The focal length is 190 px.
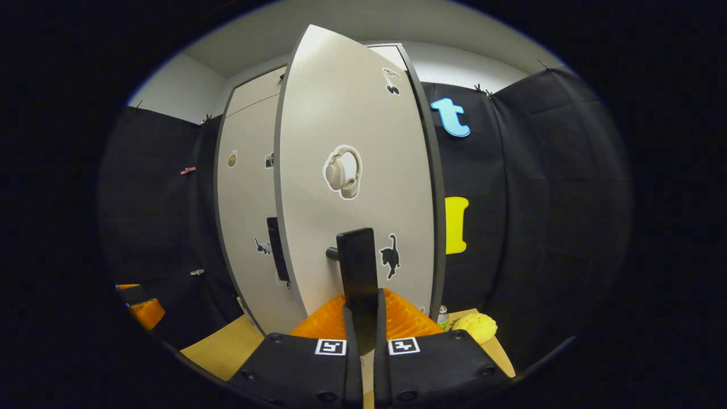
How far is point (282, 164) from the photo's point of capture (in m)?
0.103

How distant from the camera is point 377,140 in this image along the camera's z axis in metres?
0.138

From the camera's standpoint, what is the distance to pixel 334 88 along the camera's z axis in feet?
0.395

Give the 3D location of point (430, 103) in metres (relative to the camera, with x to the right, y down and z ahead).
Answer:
(0.180, -0.325, 0.392)

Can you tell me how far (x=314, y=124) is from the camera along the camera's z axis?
11.5cm

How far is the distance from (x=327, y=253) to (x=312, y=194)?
0.046 m

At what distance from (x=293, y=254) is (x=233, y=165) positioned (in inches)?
7.70

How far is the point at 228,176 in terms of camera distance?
0.200 meters

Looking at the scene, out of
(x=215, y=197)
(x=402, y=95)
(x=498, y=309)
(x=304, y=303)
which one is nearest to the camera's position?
(x=304, y=303)

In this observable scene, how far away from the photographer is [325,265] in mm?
119

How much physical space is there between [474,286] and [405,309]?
0.443 meters

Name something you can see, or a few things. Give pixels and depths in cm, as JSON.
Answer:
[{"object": "small bottle", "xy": [442, 314], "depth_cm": 22.5}]

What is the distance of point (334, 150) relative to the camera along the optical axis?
124 mm

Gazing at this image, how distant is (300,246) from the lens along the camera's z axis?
10.9cm

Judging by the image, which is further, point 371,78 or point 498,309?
point 498,309

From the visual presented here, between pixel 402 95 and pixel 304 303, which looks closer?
pixel 304 303

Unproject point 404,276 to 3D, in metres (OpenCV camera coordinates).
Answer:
(0.035, 0.069, 0.150)

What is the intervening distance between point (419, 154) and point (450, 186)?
0.288 m
